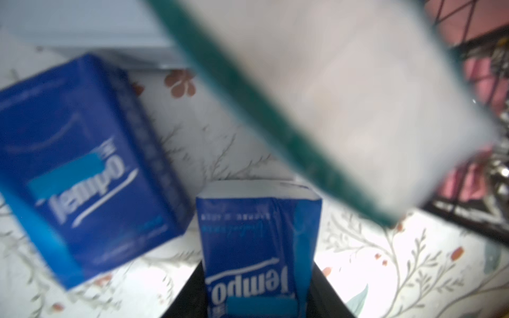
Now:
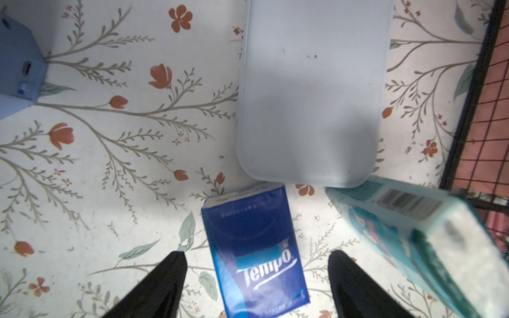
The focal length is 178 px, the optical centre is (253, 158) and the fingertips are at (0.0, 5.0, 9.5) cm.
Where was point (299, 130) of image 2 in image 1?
out of view
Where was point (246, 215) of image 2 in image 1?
[25, 109]
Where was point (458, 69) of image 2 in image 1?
out of view
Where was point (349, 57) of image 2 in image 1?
out of view
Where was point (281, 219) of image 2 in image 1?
[89, 108]
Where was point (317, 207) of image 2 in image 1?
[204, 113]
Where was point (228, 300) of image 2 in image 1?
[42, 246]
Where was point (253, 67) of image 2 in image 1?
out of view
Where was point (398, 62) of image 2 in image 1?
out of view
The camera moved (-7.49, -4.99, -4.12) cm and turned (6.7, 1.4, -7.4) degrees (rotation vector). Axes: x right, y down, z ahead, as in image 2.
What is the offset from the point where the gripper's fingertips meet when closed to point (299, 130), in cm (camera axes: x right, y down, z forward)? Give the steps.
Same point in image 1: out of view, so can't triangulate
Estimated depth ~ 10.4 cm
Right of the camera = (x - centre x) * depth / focal length = (299 - 253) * 10.4 / 178 = 2.7 cm
Down from the camera = (y - centre y) * depth / focal length = (130 - 158) * 10.4 / 178 = -1.6 cm
From the fingertips = (right, down, depth) - fingertips = (2.7, -1.6, 10.4) - (0.0, 5.0, 9.5) = (2.7, -6.6, 0.9) cm
Is that point where the fingertips would close? no
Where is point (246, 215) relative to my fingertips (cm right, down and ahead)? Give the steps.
Same point in image 1: (25, 109)
Lens distortion: small
With the camera's turn undone = (25, 109) rotated by (-6.7, -1.4, 7.4) degrees = (28, 101)
Disparity in x = 28 - 246 = -218 px
Pixels from centre = 28 - 253 = -225 px
Depth = (focal length * move right - pixels from centre * move ahead) / disparity = (178 * (-7.49) - (-225) * (-4.12)) / (-218) = (-1333.22 - 927) / (-218) = -2260.22 / (-218) = 10.4 cm
Right of the camera ~ -0.4 cm
Down from the camera ~ 3.1 cm
From the fingertips = (right, down, depth) - fingertips = (-0.4, 3.1, 10.4) - (0.0, 5.0, 9.5) = (-0.4, -1.9, 0.9) cm
Is that point where the fingertips would close? no
